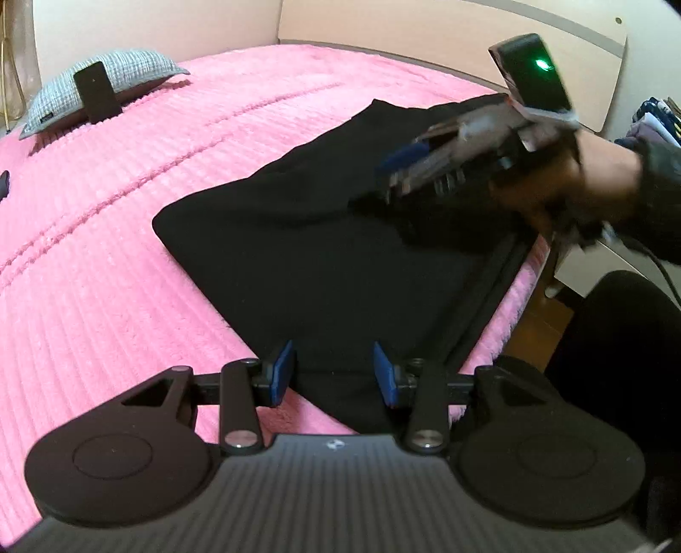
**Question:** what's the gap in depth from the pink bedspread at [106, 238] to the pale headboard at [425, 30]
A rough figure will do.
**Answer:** Close to 26 inches.

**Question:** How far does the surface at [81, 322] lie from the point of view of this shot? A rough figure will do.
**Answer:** Roughly 6 inches from the viewpoint.

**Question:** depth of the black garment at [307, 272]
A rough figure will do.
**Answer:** Its depth is about 7 inches.

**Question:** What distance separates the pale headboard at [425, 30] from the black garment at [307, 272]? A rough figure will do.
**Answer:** Around 47 inches.

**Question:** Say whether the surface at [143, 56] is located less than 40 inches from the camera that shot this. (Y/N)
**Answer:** Y

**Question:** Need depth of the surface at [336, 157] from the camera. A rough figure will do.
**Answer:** I'd say 11 inches.

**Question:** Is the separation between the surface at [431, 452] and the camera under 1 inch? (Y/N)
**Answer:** N

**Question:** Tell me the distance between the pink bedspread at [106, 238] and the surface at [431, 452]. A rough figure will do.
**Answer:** Close to 11 inches.

